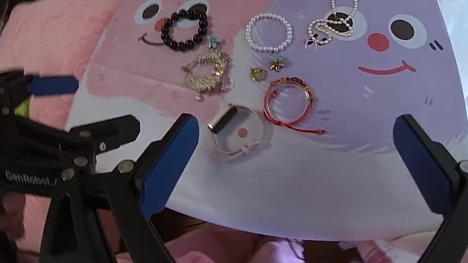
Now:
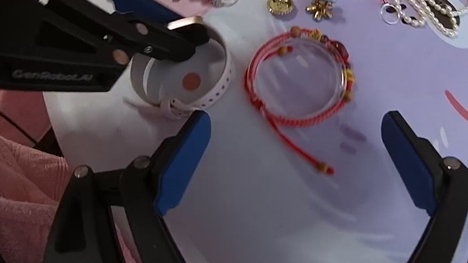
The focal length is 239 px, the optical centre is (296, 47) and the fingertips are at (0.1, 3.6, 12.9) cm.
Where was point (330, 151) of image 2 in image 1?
[319, 124]
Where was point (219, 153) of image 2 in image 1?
[276, 152]
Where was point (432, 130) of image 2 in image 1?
[360, 89]
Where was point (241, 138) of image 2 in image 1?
[281, 140]
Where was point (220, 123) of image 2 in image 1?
[268, 140]
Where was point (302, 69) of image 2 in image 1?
[286, 98]
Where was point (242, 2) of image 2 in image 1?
[237, 81]
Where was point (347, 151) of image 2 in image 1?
[325, 120]
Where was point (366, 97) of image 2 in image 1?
[321, 93]
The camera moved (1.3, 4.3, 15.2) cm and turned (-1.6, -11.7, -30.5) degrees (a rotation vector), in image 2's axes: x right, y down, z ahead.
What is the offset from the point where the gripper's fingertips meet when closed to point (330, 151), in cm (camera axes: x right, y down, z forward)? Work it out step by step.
In image 1: (319, 124)
Lens distortion: too large to triangulate
Depth ≈ 12.4 cm
Right of the camera ≈ 1.9 cm
Down from the camera ≈ 5.8 cm
Offset = (right, down, depth) - fingertips = (1.9, 5.8, 12.4) - (0.1, 3.6, 12.9) = (1.8, 2.2, -0.5) cm
Between the fingers? no
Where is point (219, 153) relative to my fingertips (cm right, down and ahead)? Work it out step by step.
In image 1: (276, 152)
Lens distortion: large, but it has little effect on this depth
With the camera's turn undone = (276, 152) rotated by (1.6, 11.7, 30.5) degrees = (275, 131)
Shift in x = 275 - 219 = 56 px
Pixels from centre = 275 - 296 = -21 px
Depth = (focal length × move right - pixels from centre × move ahead) / shift = (239 × 1.3 - (-21) × 15.2) / 56 = (310.7 - (-319.2)) / 56 = 629.9 / 56 = 11.2 cm
Right of the camera ≈ -4.1 cm
Down from the camera ≈ 5.6 cm
Offset = (right, down, depth) - fingertips = (-4.1, 5.6, 11.2) - (0.1, 3.6, 12.9) = (-4.2, 2.0, -1.7) cm
Between the fingers? maybe
